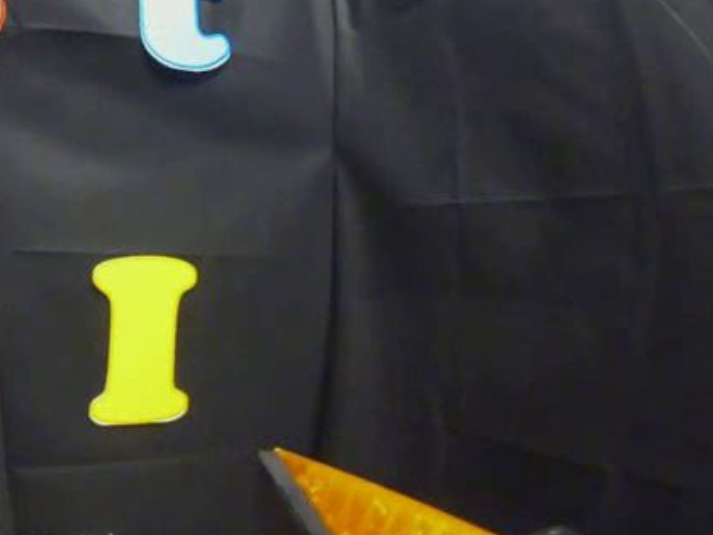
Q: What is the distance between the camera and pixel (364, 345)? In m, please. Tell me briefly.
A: About 0.906 meters from the camera.
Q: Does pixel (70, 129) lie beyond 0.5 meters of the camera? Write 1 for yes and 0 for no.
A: 1
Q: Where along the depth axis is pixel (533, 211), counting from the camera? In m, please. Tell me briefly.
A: That's 0.680 meters.
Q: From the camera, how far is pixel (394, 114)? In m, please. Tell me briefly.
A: Depth: 0.843 meters.
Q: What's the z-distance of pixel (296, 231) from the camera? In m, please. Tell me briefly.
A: 0.900 meters from the camera.
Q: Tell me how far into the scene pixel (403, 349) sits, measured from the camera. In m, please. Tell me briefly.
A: I'd estimate 0.848 meters.
